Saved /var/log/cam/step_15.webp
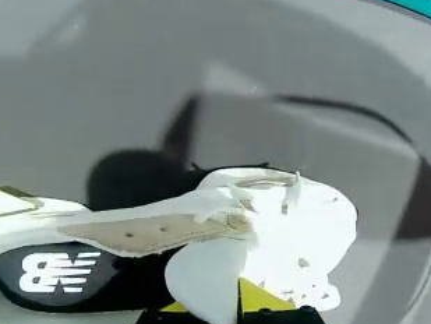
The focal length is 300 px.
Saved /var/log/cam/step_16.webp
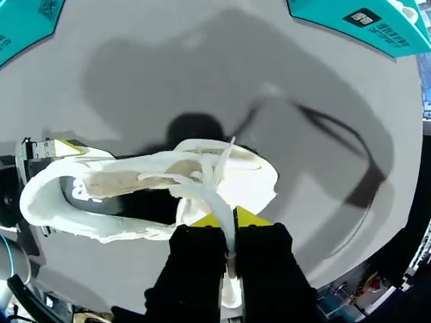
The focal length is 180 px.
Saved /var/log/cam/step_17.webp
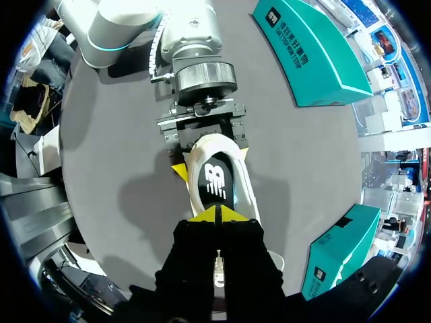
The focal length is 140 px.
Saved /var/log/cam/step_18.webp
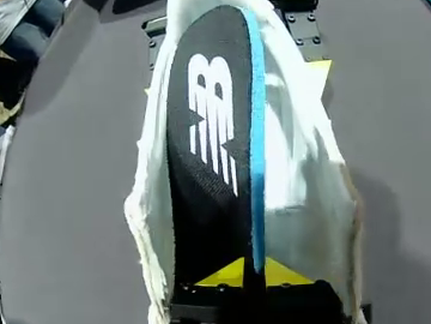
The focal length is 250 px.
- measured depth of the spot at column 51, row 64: 34.2 cm
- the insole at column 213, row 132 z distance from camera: 9.7 cm
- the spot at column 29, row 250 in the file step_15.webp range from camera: 15.5 cm
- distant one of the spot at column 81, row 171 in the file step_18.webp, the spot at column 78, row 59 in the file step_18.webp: The spot at column 78, row 59 in the file step_18.webp
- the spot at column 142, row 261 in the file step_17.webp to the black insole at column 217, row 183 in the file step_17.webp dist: 26.3 cm
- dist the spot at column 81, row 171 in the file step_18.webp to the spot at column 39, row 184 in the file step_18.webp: 8.5 cm
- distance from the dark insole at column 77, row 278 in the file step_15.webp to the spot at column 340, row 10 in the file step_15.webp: 34.8 cm
